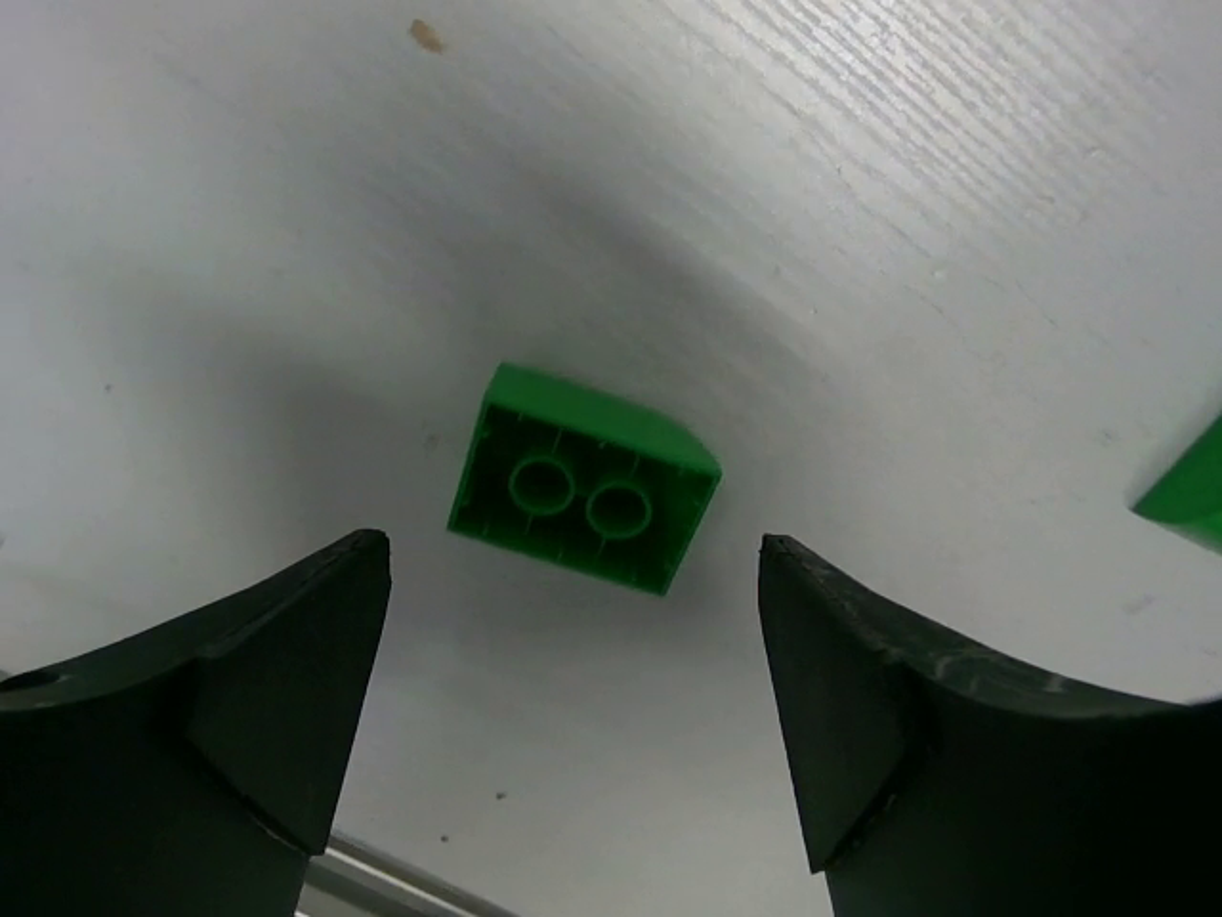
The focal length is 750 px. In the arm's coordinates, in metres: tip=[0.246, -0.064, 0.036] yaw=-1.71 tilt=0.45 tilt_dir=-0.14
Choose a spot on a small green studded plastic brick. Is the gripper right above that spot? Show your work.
Small green studded plastic brick: pixel (587, 482)
Going straight down, the gripper lands at: (570, 538)
Error right in the picture ≈ 0.003 m
Error up in the picture ≈ 0.012 m
Picture right, in the arm's axes = (cos(yaw), sin(yaw)) = (cos(-1.71), sin(-1.71)) = (-0.139, -0.990)
Picture up, in the arm's axes = (-sin(yaw), cos(yaw)) = (0.990, -0.139)
Move = error right × picture right + error up × picture up = 0.003 × (-0.139, -0.990) + 0.012 × (0.990, -0.139) = (0.011, -0.005) m
Target = tip + move = (0.246, -0.064) + (0.011, -0.005) = (0.257, -0.069) m
Length of the move = √(0.011² + (-0.005)²) = 0.012 m
Lined up (within 0.02 m)? 0.012 < 0.02, so yes
